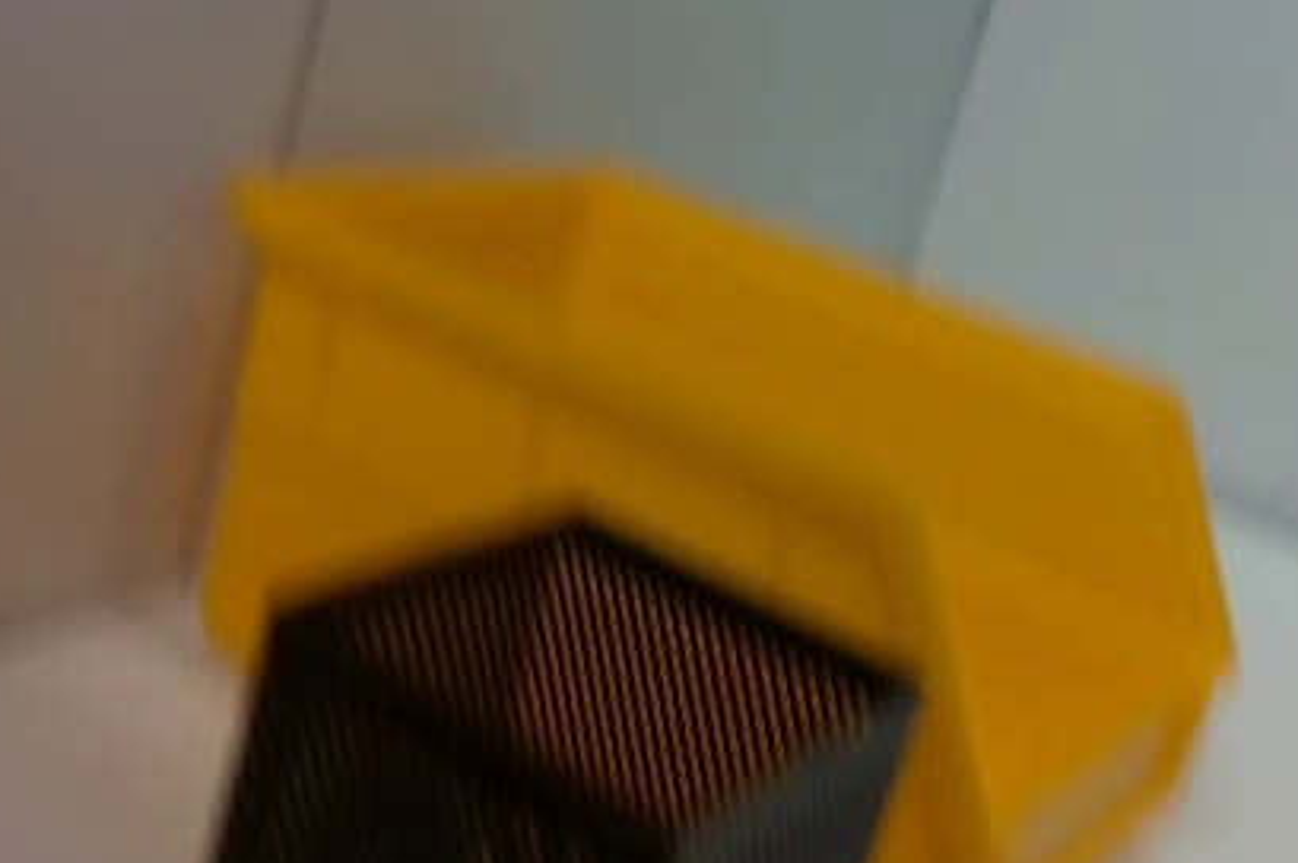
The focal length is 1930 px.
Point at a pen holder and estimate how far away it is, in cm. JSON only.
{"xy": [531, 759], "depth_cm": 25.5}
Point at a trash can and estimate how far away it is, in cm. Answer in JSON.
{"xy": [721, 410], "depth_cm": 37.8}
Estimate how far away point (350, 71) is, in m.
0.481
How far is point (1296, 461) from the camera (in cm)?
76.5
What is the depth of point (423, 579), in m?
0.319
